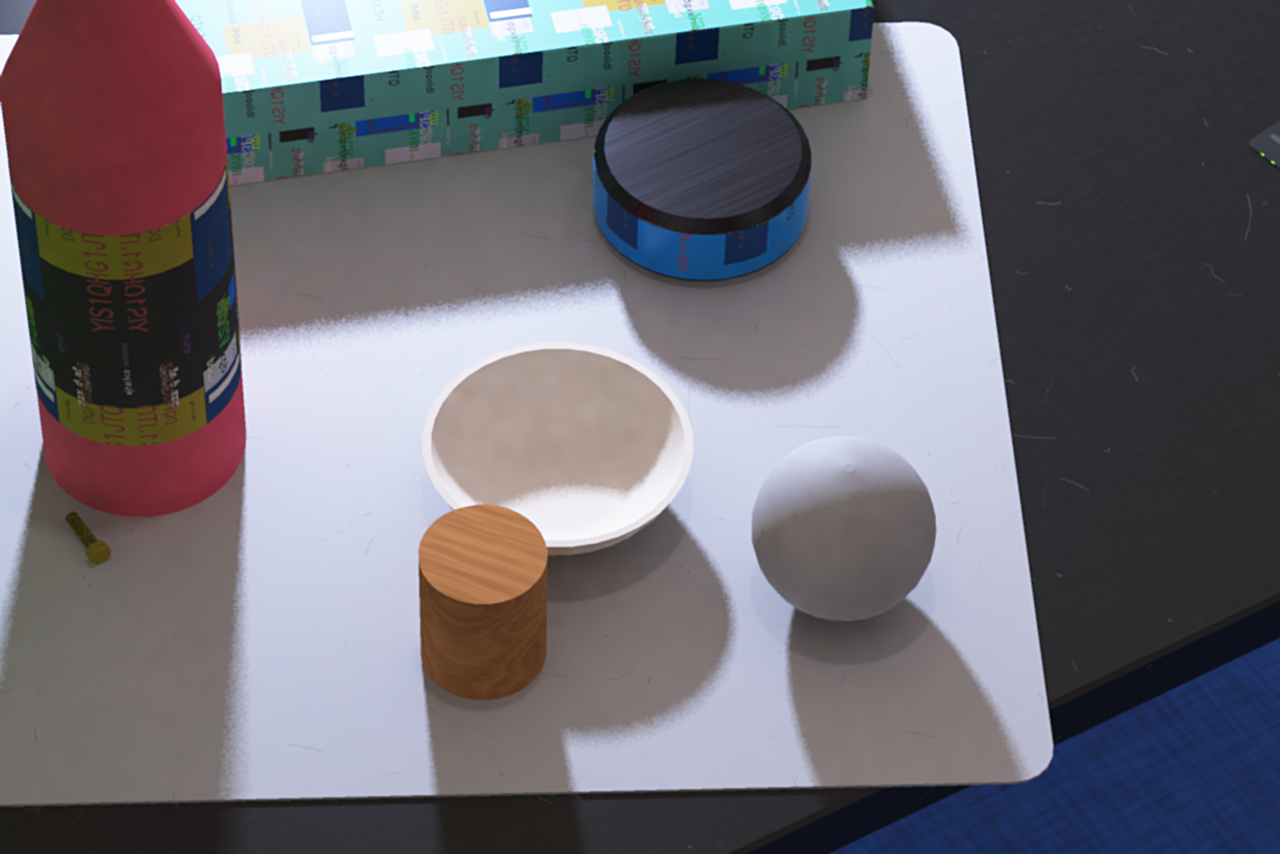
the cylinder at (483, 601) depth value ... 1.48 metres
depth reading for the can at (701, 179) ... 1.65 metres
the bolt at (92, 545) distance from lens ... 1.56 metres
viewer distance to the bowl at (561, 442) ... 1.60 metres
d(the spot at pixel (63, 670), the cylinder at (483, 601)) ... 0.16 metres
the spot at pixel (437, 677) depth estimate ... 1.52 metres
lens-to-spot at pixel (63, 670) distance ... 1.53 metres
